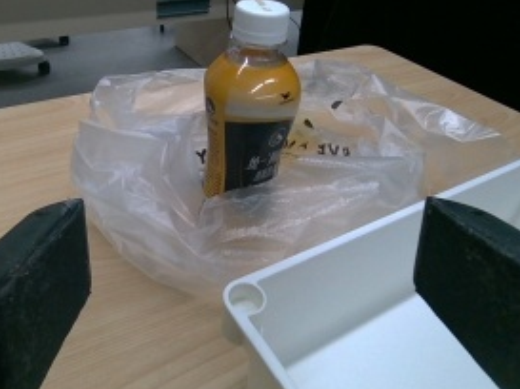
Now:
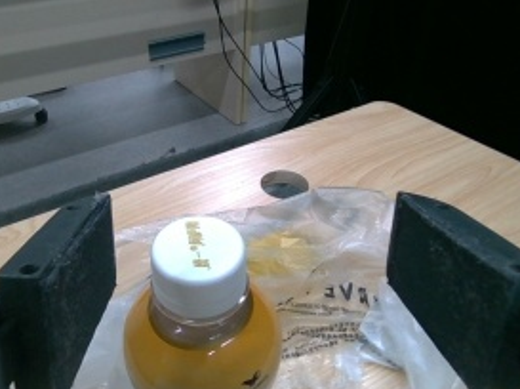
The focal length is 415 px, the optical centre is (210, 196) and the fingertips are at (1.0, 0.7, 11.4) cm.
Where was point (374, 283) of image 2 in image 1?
[354, 143]
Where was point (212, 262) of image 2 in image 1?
[270, 10]
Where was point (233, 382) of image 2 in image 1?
[275, 92]
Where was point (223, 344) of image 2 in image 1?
[270, 70]
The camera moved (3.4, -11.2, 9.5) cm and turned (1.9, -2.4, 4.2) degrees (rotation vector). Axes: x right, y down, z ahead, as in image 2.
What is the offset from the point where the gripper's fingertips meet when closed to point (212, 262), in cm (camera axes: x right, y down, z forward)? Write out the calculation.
Same point in image 1: (270, 10)
Lens distortion: small
Corrected for the turn = (270, 10) rotated by (-1.9, 2.4, -4.2) degrees = (274, 21)
Parallax in y = 21 − 262 = -241 px
Pixels from centre = 21 − 196 = -175 px
Depth = (focal length × move down − pixels from centre × move ahead) ÷ parallax = (415 × (-11.2) − (-175) × 9.5) ÷ (-241) = (-4648 − (-1662.5)) ÷ (-241) = -2985.5 ÷ (-241) = 12.4 cm
Right of the camera = (x − centre x) × depth ÷ focal length = (212 − 210) × 12.4 ÷ 415 = 0.1 cm
Down from the camera = (y − centre y) × depth ÷ focal length = (262 − 196) × 12.4 ÷ 415 = 2.0 cm
Offset = (right, down, depth) − fingertips = (0.1, 2.0, 12.4) − (1.0, 0.7, 11.4) = (-0.9, 1.3, 1.0) cm
Between the fingers? maybe
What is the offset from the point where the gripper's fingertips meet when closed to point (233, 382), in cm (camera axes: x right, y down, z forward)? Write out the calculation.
Same point in image 1: (275, 92)
Lens distortion: small
Corrected for the turn = (275, 92) rotated by (-1.9, 2.4, -4.2) degrees = (285, 101)
Parallax in y = 101 − 382 = -281 px
Pixels from centre = 101 − 196 = -95 px
Depth = (focal length × move down − pixels from centre × move ahead) ÷ parallax = (415 × (-11.2) − (-95) × 9.5) ÷ (-281) = (-4648 − (-902.5)) ÷ (-281) = -3745.5 ÷ (-281) = 13.3 cm
Right of the camera = (x − centre x) × depth ÷ focal length = (233 − 210) × 13.3 ÷ 415 = 0.7 cm
Down from the camera = (y − centre y) × depth ÷ focal length = (382 − 196) × 13.3 ÷ 415 = 6.0 cm
Offset = (right, down, depth) − fingertips = (0.7, 6.0, 13.3) − (1.0, 0.7, 11.4) = (-0.3, 5.3, 1.9) cm
Between the fingers? no
